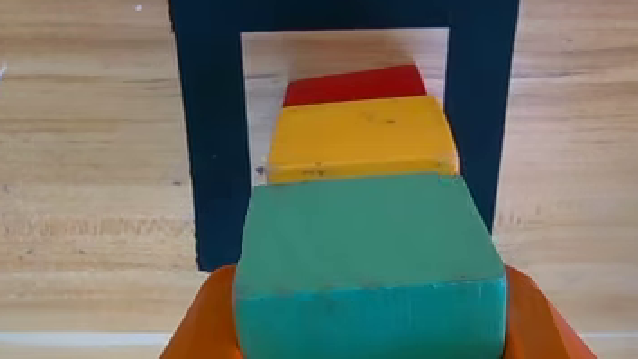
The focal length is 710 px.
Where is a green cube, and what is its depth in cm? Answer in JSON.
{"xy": [368, 334], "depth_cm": 11.0}
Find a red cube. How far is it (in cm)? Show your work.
Position in the image: (357, 85)
Opposite edges: (288, 90), (422, 79)
Apparent size = √((422 − 288)² + (90 − 79)²) = 134 px
Real size ≈ 4.0 cm
Distance from the camera = focal length × real size / apparent size = 710 × 4.0 / 134 = 21.2 cm
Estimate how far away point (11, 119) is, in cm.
22.7
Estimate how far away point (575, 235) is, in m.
0.243
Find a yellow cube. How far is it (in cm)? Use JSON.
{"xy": [359, 139], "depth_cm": 15.2}
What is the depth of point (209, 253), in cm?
24.9
